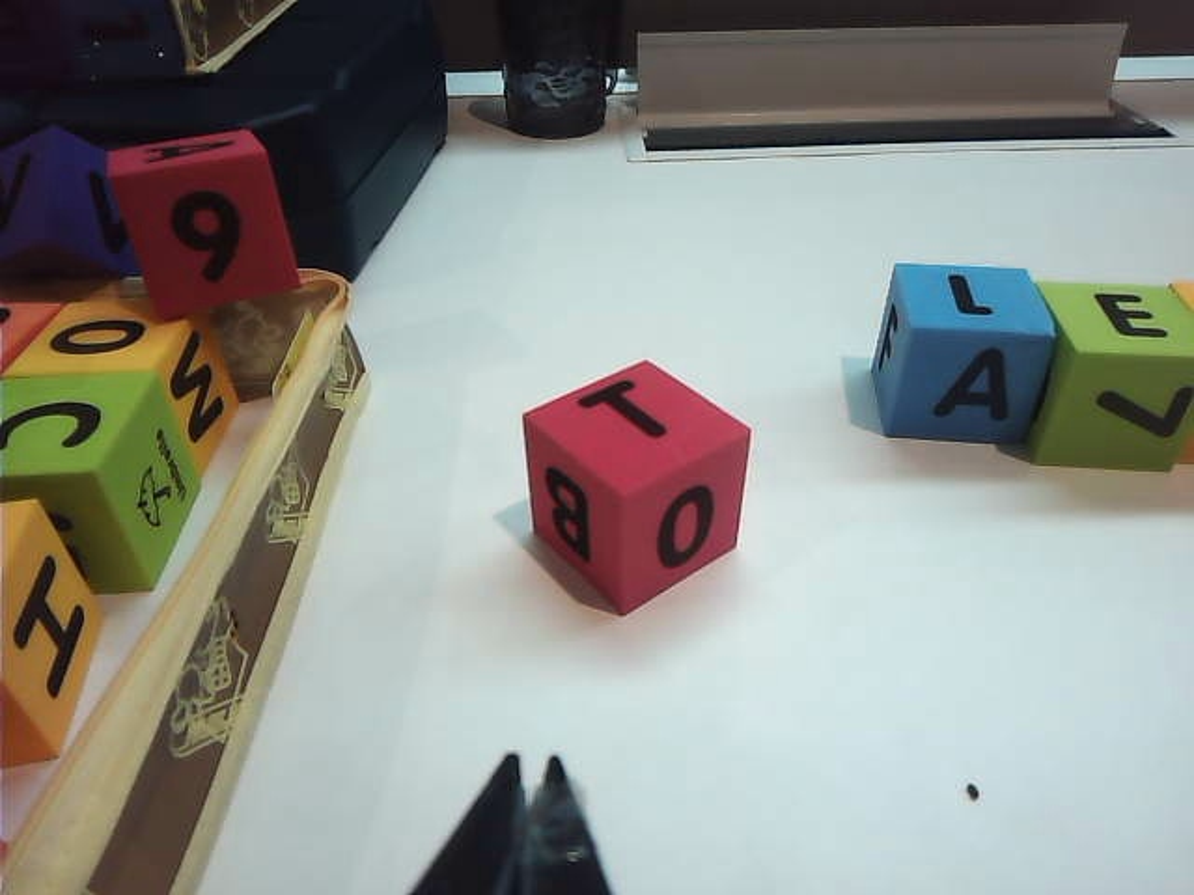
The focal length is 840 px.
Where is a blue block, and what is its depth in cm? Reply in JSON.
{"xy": [963, 353], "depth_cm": 30.3}
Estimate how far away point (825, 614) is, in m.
0.264
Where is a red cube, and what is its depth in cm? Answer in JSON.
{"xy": [637, 461], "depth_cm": 24.5}
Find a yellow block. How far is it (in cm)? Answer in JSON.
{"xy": [51, 610], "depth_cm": 23.6}
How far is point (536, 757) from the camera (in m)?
0.227
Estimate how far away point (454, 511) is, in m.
0.304
